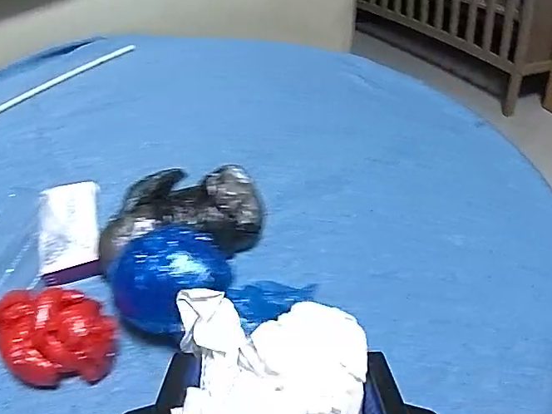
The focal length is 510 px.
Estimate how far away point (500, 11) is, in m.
1.739
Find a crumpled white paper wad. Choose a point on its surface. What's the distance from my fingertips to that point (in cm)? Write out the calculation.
Where the fingertips would meet: pixel (271, 369), depth ≈ 13.1 cm
Crumpled white paper wad: pixel (274, 405), depth ≈ 9.5 cm
Ahead = object depth - fingertip depth = 9.5 - 13.1 = -3.6 cm
Right of the fingertips ≈ 0.1 cm
Down from the fingertips ≈ -0.2 cm
Straight-line distance = √(ahead² + right² + down²) = √((-3.6)² + 0.1² + (-0.2)²) = 3.6 cm
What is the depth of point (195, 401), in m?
0.095
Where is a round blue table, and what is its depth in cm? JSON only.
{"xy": [357, 132], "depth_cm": 51.1}
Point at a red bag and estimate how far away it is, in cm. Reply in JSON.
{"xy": [52, 334], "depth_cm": 27.1}
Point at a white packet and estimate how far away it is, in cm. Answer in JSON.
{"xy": [66, 224], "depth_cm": 37.8}
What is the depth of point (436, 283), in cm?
34.3
